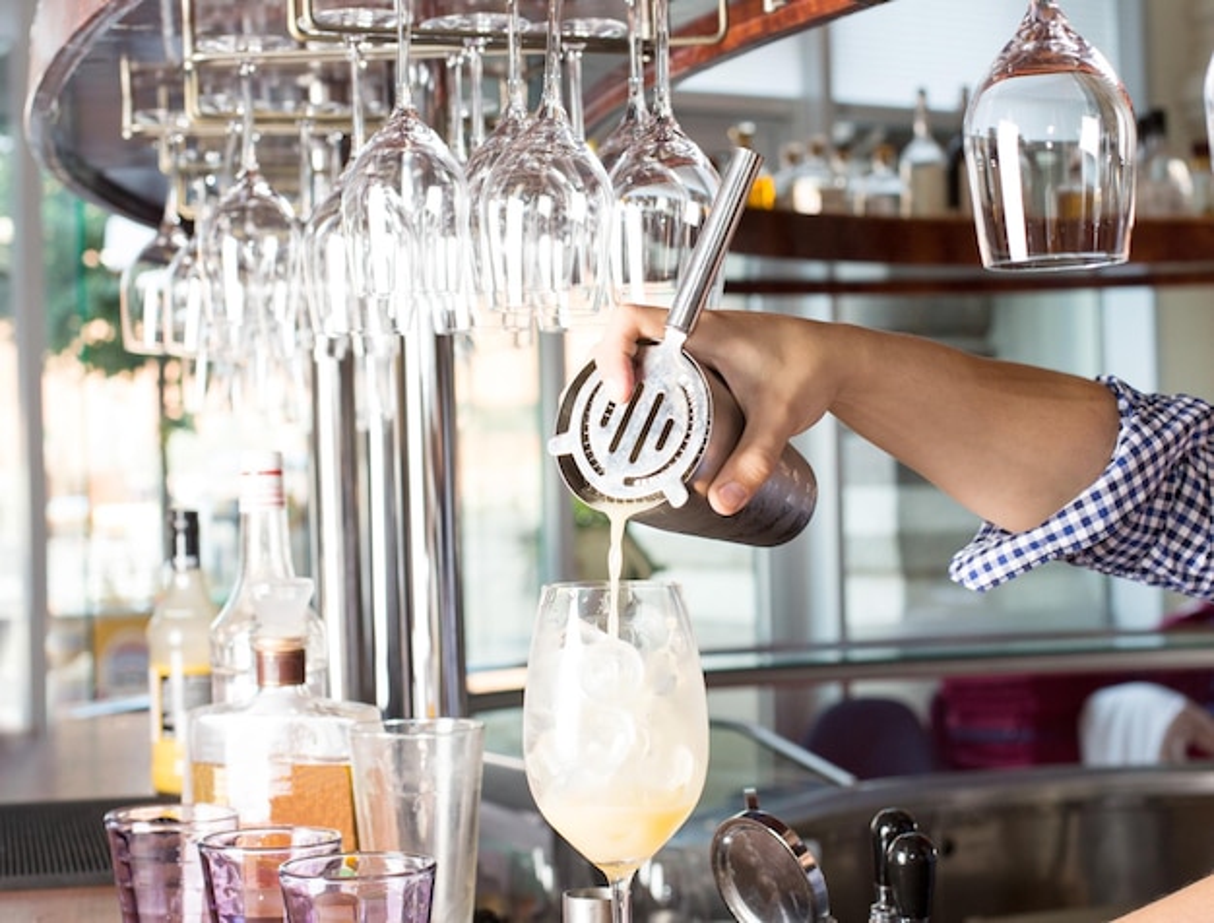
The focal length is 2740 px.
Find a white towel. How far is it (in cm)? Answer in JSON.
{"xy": [1129, 724], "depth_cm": 377.2}
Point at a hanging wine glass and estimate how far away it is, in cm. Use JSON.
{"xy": [336, 276], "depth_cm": 154.2}
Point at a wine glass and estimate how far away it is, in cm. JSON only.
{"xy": [253, 276], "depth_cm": 175.5}
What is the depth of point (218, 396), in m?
2.015
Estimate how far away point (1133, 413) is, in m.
1.721
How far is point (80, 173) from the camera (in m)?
2.167
